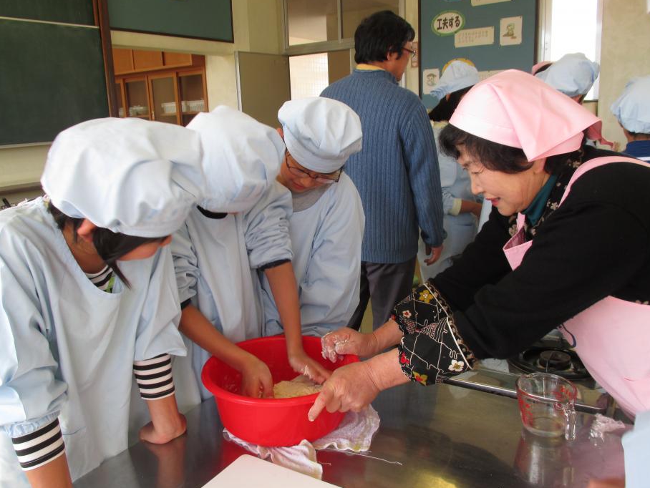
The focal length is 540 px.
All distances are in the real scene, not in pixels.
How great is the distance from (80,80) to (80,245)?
2865mm

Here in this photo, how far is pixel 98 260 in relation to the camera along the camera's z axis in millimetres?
900

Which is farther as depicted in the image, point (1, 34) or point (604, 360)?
point (1, 34)

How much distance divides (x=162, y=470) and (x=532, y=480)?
0.61 metres

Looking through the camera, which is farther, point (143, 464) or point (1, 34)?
point (1, 34)

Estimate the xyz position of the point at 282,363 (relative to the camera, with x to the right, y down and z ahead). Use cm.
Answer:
(-9, 26, 119)

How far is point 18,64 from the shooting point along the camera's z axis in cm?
297

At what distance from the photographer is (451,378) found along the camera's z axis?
1.23 metres

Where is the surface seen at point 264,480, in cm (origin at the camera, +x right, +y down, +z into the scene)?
(-9, 36, 83)

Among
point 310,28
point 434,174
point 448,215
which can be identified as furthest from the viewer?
point 310,28

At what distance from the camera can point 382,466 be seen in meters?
0.90

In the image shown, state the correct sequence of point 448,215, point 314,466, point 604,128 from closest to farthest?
point 314,466, point 448,215, point 604,128

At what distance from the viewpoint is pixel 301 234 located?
1.34 meters

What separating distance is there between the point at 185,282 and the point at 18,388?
1.26ft

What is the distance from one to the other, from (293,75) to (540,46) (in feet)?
7.35

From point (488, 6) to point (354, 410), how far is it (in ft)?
12.0

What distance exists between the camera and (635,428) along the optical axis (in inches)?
22.9

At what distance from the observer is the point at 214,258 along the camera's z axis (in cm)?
112

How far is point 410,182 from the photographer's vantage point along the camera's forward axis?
6.79 ft

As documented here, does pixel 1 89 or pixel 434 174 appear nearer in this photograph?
pixel 434 174

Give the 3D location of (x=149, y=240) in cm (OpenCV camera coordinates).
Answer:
(-27, 0, 82)

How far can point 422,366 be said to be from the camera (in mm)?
914

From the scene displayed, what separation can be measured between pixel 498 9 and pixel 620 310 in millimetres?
3482
